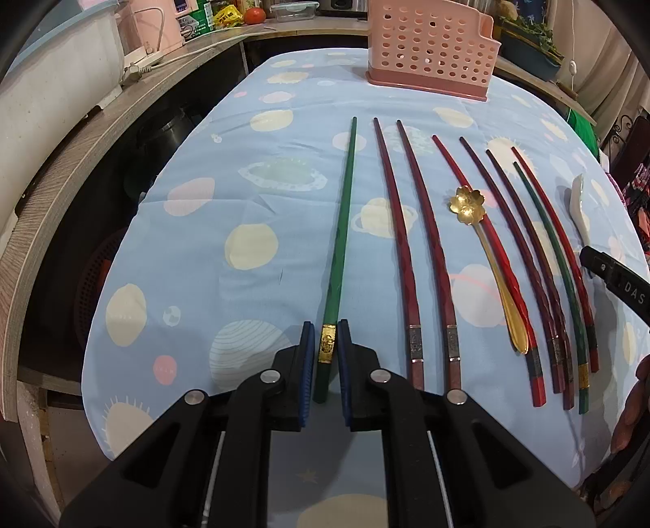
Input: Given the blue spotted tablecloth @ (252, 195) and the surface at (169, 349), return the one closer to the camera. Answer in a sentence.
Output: Between the blue spotted tablecloth @ (252, 195) and the surface at (169, 349), the one that comes first in depth is the surface at (169, 349).
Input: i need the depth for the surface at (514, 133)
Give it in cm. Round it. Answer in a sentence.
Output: In camera coordinates, the surface at (514, 133) has a depth of 21 cm.
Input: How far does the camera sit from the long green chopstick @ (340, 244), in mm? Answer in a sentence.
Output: The camera is separated from the long green chopstick @ (340, 244) by 148 mm.
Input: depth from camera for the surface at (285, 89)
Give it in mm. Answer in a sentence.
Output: Seen from the camera, the surface at (285, 89) lies at a depth of 260 mm.
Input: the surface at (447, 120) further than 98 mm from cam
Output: Yes
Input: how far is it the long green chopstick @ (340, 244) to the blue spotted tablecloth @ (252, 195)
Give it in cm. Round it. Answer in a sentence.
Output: The distance from the long green chopstick @ (340, 244) to the blue spotted tablecloth @ (252, 195) is 8 cm.
